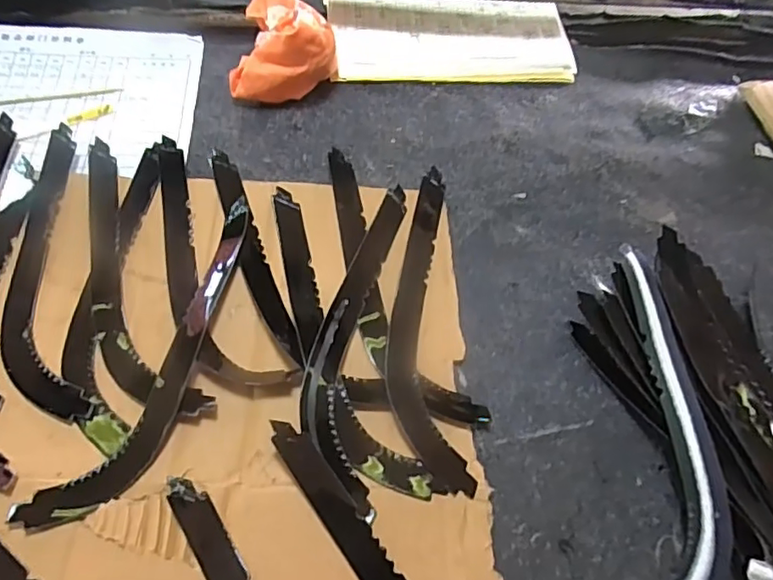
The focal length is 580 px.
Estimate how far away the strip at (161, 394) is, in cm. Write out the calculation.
Edges: (249, 207), (17, 524)
Physical size ≈ 22.9 cm
Size in pixels = √((249 − 17)² + (524 − 207)²) = 393 px
Depth = focal length × physical size / size in pixels = 580 × 22.9 / 393 = 33.8 cm
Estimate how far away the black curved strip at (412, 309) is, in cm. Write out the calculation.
Edges: (431, 166), (468, 496)
Physical size ≈ 20.5 cm
Size in pixels = √((468 − 431)² + (496 − 166)²) = 332 px
Depth = focal length × physical size / size in pixels = 580 × 20.5 / 332 = 35.8 cm
